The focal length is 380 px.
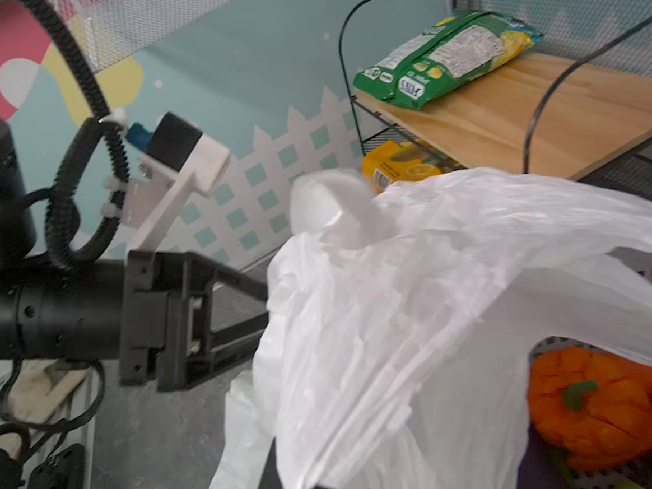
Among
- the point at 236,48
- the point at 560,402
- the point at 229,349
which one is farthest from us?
the point at 236,48

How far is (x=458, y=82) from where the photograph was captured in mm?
386

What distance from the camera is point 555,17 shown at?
0.495m

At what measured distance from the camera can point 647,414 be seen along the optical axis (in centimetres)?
26.1

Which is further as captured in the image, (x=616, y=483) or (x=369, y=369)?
(x=616, y=483)

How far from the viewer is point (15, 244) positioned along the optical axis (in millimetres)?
178

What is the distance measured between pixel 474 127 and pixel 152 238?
11.43 inches

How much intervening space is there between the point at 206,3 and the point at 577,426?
42.6 centimetres

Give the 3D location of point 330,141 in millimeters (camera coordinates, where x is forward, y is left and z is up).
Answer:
(629, -5, 160)

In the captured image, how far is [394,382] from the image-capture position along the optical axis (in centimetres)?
8.0

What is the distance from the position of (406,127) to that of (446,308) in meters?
0.332

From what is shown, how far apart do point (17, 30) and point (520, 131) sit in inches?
20.75

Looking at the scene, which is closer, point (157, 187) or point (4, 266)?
point (4, 266)

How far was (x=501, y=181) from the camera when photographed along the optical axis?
13.9 cm

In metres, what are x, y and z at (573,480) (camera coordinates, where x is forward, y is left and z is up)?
(0.292, -0.181, -0.163)

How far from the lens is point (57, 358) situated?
7.81 inches

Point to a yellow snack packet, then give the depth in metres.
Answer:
[401, 168], 0.493 metres

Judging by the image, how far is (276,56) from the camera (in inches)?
20.74
